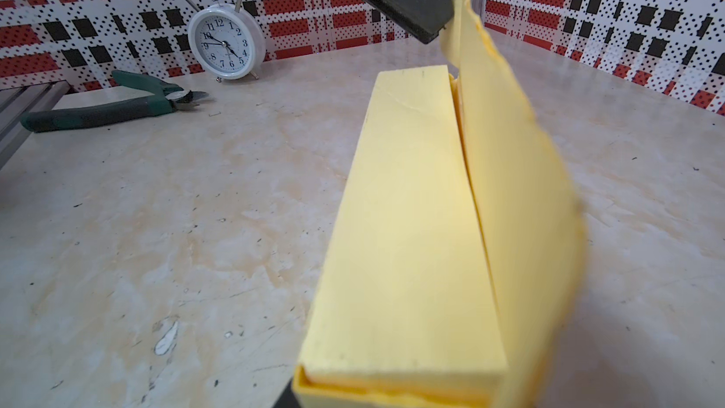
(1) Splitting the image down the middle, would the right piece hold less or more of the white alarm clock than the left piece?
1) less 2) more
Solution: 1
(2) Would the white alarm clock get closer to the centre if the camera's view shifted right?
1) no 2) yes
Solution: 1
